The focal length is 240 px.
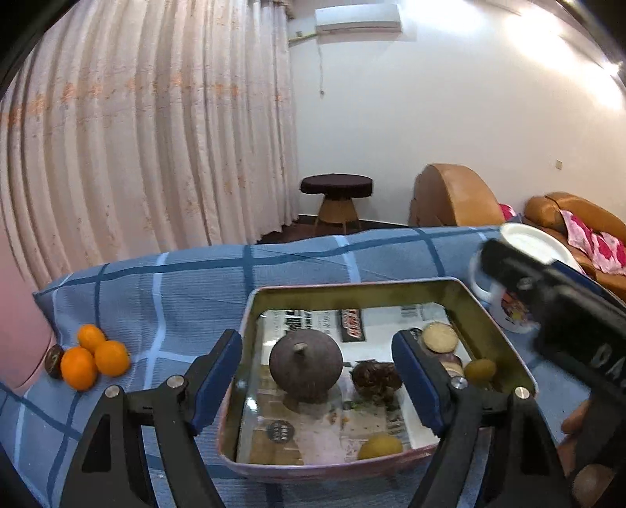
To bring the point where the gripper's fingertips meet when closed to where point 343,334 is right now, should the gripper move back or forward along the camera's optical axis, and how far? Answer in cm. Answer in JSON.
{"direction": "forward", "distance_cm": 8.4}

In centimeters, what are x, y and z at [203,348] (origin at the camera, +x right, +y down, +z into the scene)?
(-10.5, 7.4, 20.0)

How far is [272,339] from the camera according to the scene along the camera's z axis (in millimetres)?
208

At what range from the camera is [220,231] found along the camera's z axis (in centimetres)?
146.0

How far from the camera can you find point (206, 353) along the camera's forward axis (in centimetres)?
19.7

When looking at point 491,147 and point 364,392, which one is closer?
point 364,392

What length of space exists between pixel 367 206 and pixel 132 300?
7.952ft

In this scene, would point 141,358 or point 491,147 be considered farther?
point 491,147

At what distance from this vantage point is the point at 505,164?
1.63 meters

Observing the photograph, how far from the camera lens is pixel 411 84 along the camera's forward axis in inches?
62.87

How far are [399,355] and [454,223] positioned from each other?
101.9cm

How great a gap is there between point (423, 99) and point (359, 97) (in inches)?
23.89

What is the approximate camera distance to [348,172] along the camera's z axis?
228.7cm

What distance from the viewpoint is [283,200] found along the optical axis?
2243mm

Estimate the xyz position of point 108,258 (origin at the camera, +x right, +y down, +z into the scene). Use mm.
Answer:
(-910, -49, 769)

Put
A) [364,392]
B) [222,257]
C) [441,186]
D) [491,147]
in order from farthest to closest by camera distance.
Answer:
[491,147]
[441,186]
[222,257]
[364,392]

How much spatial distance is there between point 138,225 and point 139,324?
98.8cm

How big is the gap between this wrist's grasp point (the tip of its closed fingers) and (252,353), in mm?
88

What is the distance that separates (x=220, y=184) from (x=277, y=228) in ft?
3.00

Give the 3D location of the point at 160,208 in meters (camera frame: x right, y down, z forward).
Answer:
(-0.788, -0.308, 1.014)

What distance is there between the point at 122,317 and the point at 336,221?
188.4 centimetres

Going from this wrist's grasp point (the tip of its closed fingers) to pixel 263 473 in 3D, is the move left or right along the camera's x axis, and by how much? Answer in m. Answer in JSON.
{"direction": "left", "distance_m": 0.025}

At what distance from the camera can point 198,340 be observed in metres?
0.21

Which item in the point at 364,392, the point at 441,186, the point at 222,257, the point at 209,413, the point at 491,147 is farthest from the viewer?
the point at 491,147

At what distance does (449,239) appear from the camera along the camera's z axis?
0.27m

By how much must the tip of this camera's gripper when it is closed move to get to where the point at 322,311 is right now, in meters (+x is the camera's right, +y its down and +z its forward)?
(0.007, 0.005, 0.096)
